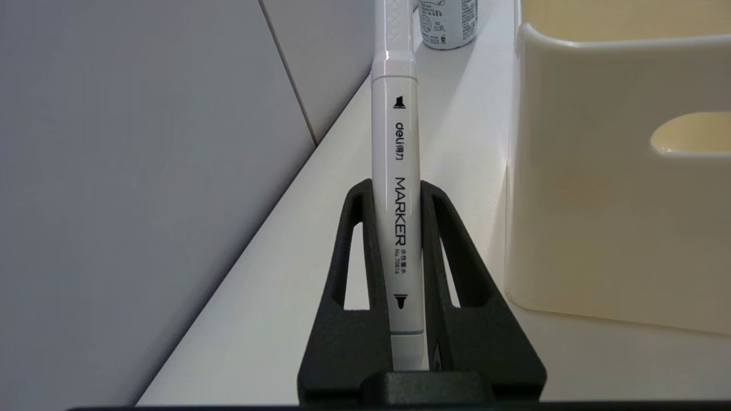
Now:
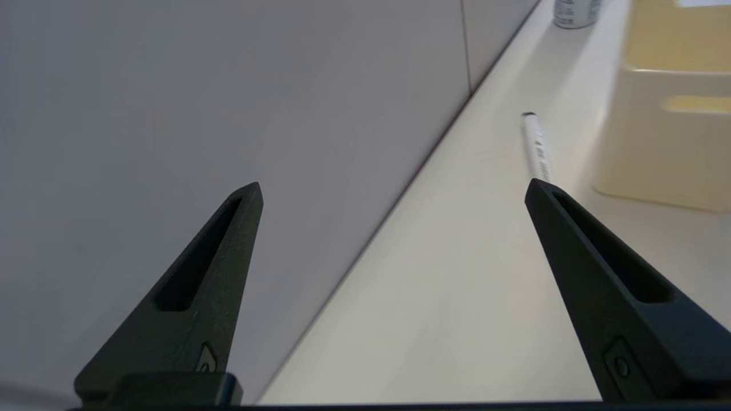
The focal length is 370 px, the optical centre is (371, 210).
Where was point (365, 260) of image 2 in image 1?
out of view
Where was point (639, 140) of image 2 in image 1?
[592, 220]
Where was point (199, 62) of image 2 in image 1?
out of view
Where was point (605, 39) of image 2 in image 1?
[489, 59]
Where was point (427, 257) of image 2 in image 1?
out of view
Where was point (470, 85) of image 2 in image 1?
[314, 135]
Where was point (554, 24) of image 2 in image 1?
[424, 45]
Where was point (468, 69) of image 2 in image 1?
[302, 107]
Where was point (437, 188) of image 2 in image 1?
[250, 314]
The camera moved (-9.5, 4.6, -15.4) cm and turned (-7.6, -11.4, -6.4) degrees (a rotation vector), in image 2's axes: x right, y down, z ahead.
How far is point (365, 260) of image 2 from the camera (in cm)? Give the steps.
Match in image 1: out of view, so can't triangulate
Depth ≈ 34.5 cm
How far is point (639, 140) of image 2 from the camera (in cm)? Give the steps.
Match in image 1: (592, 220)
Lens distortion: small
With the camera's turn undone = (592, 220) rotated by (7.6, 11.4, 6.4) degrees = (707, 202)
Shift in x = 707 - 639 = 68 px
Pixels from centre = 707 - 371 = 336 px
Depth = (focal length × move right - pixels from centre × move ahead) / shift = (370 × (-9.5) - 336 × (-15.4)) / 68 = (-3515 - (-5174.4)) / 68 = 1659.4 / 68 = 24.4 cm
